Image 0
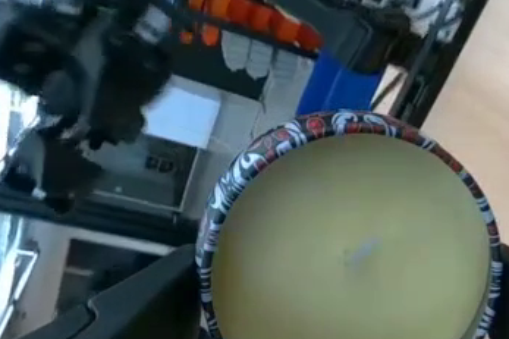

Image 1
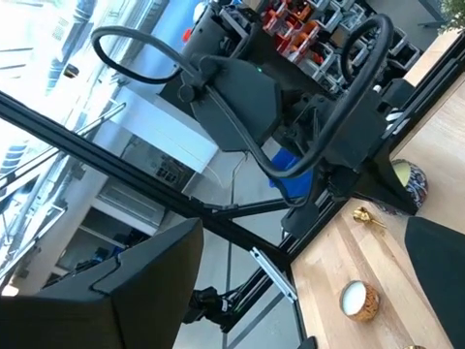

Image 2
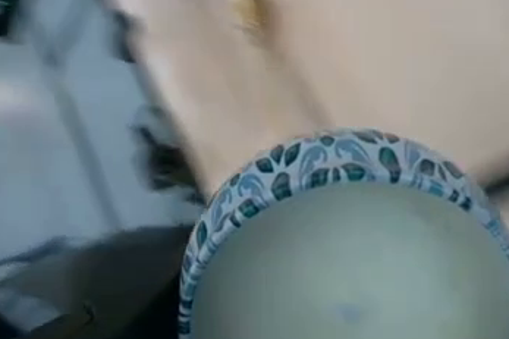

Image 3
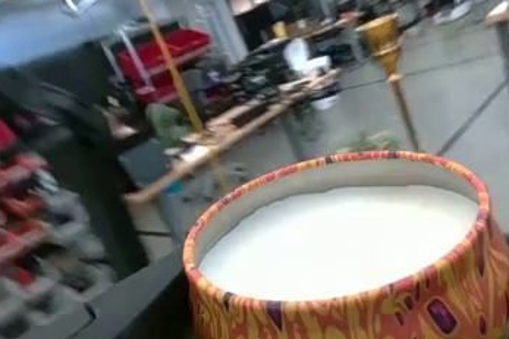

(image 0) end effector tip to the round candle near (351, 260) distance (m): 0.014
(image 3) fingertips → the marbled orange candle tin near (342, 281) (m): 0.023
